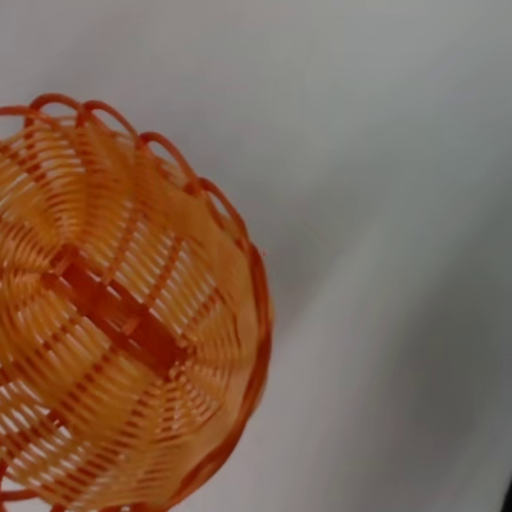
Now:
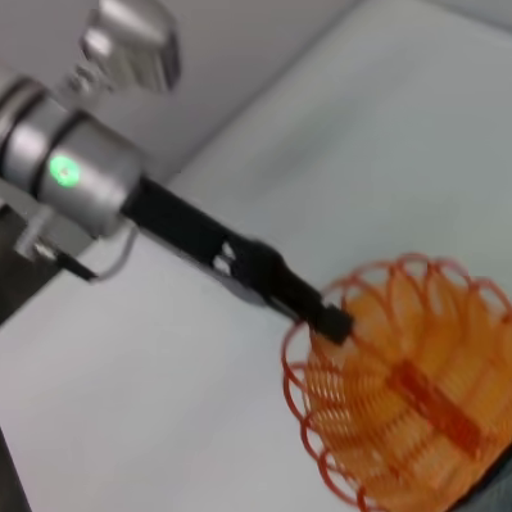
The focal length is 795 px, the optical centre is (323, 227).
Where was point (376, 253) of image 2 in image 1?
[46, 71]
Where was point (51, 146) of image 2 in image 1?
out of view
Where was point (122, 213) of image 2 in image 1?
out of view
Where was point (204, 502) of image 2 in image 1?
out of view
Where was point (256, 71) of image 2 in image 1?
out of view
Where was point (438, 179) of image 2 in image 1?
out of view
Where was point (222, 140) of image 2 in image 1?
out of view
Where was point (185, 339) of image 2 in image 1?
out of view
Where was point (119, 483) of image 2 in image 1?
out of view
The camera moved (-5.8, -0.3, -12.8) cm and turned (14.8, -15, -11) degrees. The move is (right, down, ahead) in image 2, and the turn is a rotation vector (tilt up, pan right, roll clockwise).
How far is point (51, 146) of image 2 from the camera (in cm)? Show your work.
In image 1: out of view, so can't triangulate
Estimated depth ≈ 37.8 cm
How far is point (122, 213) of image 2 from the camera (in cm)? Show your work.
In image 1: out of view, so can't triangulate
Estimated depth ≈ 38.3 cm
